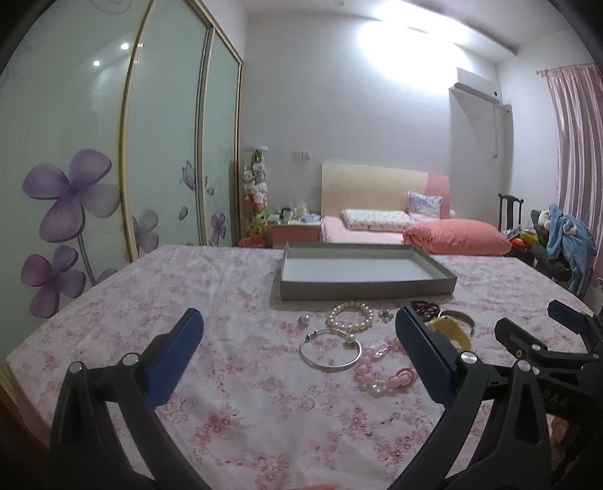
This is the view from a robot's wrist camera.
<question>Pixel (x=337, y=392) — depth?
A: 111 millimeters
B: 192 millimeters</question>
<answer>B: 192 millimeters</answer>
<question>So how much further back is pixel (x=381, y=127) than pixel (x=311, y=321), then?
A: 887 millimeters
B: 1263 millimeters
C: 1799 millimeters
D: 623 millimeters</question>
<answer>C: 1799 millimeters</answer>
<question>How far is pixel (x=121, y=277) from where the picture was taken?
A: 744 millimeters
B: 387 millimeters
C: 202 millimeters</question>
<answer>B: 387 millimeters</answer>
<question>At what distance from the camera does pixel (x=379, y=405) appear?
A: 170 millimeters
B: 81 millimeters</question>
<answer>A: 170 millimeters</answer>
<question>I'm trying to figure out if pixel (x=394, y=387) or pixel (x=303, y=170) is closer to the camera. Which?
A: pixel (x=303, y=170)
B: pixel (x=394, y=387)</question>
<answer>B: pixel (x=394, y=387)</answer>
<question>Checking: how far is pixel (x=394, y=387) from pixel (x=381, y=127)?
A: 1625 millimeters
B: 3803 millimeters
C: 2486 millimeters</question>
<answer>C: 2486 millimeters</answer>
